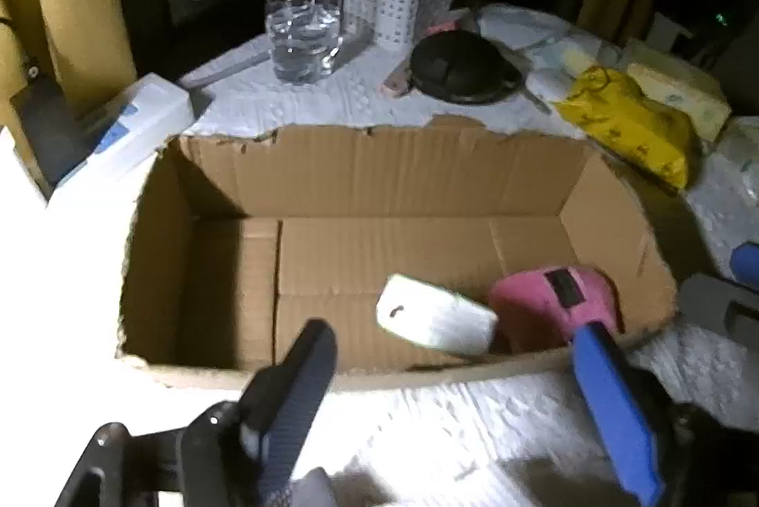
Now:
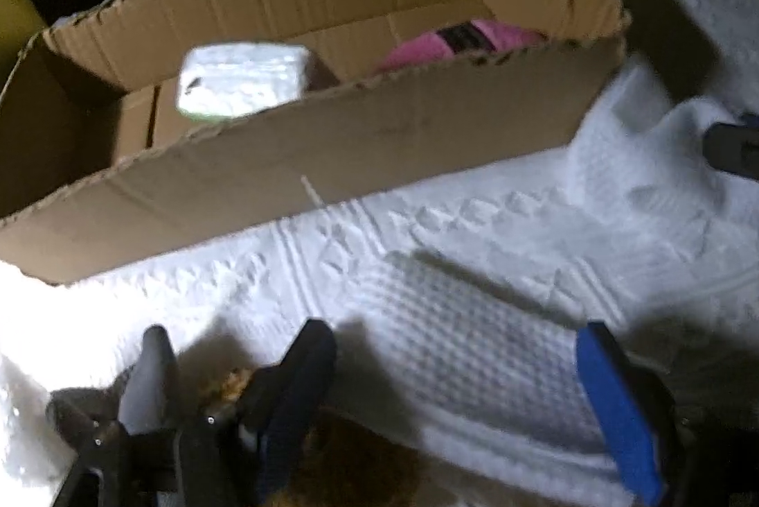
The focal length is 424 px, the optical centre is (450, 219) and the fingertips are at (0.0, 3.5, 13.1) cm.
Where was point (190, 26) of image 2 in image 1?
[328, 183]
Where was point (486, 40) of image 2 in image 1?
[579, 291]
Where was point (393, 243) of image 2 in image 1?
[489, 422]
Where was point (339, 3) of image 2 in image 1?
[456, 200]
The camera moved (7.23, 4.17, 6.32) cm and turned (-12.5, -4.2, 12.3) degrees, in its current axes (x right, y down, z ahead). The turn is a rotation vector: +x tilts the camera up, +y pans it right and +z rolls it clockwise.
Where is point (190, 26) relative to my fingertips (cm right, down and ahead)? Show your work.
Match in image 1: (328, 183)
Lens distortion: too large to triangulate
Depth by eye ≈ 17.1 cm
Right of the camera ≈ -13.3 cm
Down from the camera ≈ -9.9 cm
From the fingertips = (right, down, depth) − fingertips = (-13.3, -9.9, 17.1) − (0.0, 3.5, 13.1) = (-13.3, -13.4, 4.0) cm
Would closing now pinch that exact spot? no
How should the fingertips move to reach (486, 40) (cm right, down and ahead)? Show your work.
Match in image 1: (579, 291)
Lens distortion: small
Without the rotation = (579, 291) rotated by (12.5, 4.2, -12.3) degrees = (616, 166)
Shift in x = 616 − 486 = 130 px
Pixels from centre = 616 − 450 = 166 px
Depth = (focal length × move right − pixels from centre × move ahead) / shift = (424 × 7.23 − 166 × 6.32) / 130 = (3065.52 − 1049.12) / 130 = 2016.4 / 130 = 15.5 cm
Right of the camera ≈ 1.4 cm
Down from the camera ≈ -7.0 cm
From the fingertips = (right, down, depth) − fingertips = (1.4, -7.0, 15.5) − (0.0, 3.5, 13.1) = (1.4, -10.5, 2.4) cm
Would closing now pinch that exact spot? no
